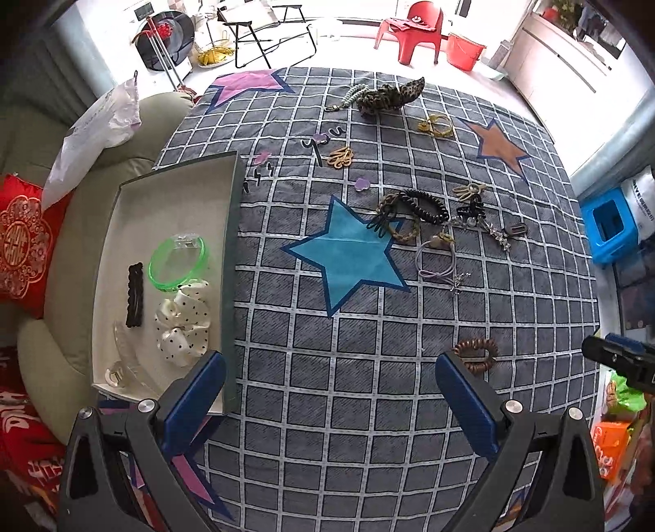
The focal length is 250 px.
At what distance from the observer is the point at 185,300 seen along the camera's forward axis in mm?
196

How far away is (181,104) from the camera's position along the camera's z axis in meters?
0.45

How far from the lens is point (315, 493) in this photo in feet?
0.64

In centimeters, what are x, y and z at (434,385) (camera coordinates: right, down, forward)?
(10.7, 10.9, 22.7)

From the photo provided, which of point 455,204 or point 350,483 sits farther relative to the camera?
point 455,204

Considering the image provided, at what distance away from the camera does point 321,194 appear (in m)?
0.28

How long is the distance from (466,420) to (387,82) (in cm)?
51.5

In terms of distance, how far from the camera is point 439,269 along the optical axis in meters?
0.26

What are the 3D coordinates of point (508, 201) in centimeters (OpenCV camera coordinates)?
(25.5, -11.2, 28.4)

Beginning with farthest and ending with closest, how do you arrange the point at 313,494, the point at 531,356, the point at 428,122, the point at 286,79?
the point at 286,79 > the point at 428,122 > the point at 531,356 > the point at 313,494

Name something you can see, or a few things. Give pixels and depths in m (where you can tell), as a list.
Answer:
- black hair clip (134, 296): 0.244 m
- shallow tray (230, 254): 0.248 m
- grey checked cloth (348, 360): 0.235 m
- cream polka-dot scrunchie (182, 323): 0.205 m
- leopard-print scrunchie (389, 97): 0.289 m
- brown coil hair tie (475, 355)

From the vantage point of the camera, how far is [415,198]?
284 millimetres

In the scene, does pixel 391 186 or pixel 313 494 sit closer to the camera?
pixel 313 494

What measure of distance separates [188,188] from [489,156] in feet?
1.48

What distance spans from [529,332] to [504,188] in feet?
0.68

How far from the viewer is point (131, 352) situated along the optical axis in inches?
8.98

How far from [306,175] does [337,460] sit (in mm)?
322

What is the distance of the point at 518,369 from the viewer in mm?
227
